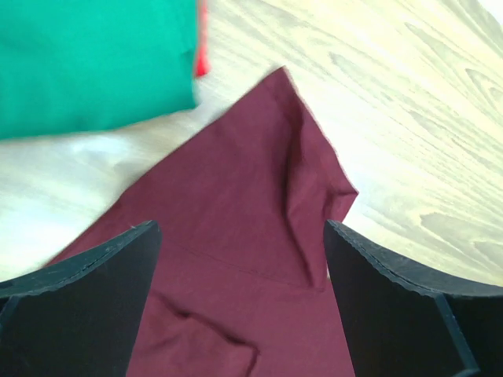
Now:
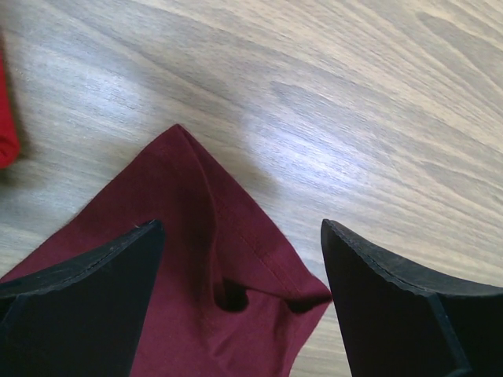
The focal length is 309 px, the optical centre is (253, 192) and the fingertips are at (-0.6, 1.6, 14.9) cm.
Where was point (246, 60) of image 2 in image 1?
[316, 38]
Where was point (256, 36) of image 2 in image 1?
[322, 25]
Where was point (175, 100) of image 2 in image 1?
[280, 55]
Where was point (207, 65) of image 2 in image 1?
[297, 38]
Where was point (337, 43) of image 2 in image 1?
[363, 33]
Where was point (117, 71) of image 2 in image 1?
[253, 36]
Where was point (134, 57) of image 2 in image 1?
[261, 29]
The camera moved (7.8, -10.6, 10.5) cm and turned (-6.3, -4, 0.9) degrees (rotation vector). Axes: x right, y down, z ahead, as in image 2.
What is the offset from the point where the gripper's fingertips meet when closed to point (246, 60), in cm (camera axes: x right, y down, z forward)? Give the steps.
Match in image 1: (316, 38)
Lens distortion: small
Corrected for the turn = (316, 38) rotated by (6.3, 4, -0.9) degrees = (341, -12)
Parallax in x = 341 − 246 = 95 px
Pixels from centre = 341 − 253 = 88 px
Depth = (focal length × move right − pixels from centre × move ahead) / parallax = (309 × 7.8 − 88 × 10.5) / 95 = (2410.2 − 924) / 95 = 1486.2 / 95 = 15.6 cm
Right of the camera = (x − centre x) × depth / focal length = (246 − 253) × 15.6 / 309 = -0.4 cm
Down from the camera = (y − centre y) × depth / focal length = (60 − 192) × 15.6 / 309 = -6.7 cm
From the fingertips = (right, down, depth) − fingertips = (-0.4, -6.7, 15.6) − (-0.6, 1.6, 14.9) = (0.2, -8.3, 0.7) cm
Between the fingers? no
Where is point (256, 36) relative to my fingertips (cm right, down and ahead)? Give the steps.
Match in image 1: (322, 25)
Lens distortion: small
Corrected for the turn = (322, 25) rotated by (6.3, 4, -0.9) degrees = (348, -27)
Parallax in x = 348 − 256 = 92 px
Pixels from centre = 348 − 253 = 95 px
Depth = (focal length × move right − pixels from centre × move ahead) / parallax = (309 × 7.8 − 95 × 10.5) / 92 = (2410.2 − 997.5) / 92 = 1412.7 / 92 = 15.4 cm
Right of the camera = (x − centre x) × depth / focal length = (256 − 253) × 15.4 / 309 = 0.1 cm
Down from the camera = (y − centre y) × depth / focal length = (36 − 192) × 15.4 / 309 = -7.8 cm
From the fingertips = (right, down, depth) − fingertips = (0.1, -7.8, 15.4) − (-0.6, 1.6, 14.9) = (0.7, -9.4, 0.5) cm
Between the fingers? no
